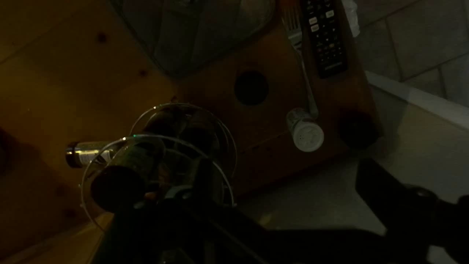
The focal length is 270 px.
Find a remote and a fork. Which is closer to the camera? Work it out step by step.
Remote: at (326, 40), depth ≈ 38.2 cm
Fork: at (306, 73), depth ≈ 42.3 cm
Depths: 38.2 < 42.3
Closer to the camera: remote
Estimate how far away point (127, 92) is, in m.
0.445
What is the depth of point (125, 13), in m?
0.392
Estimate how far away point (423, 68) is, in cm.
113.2
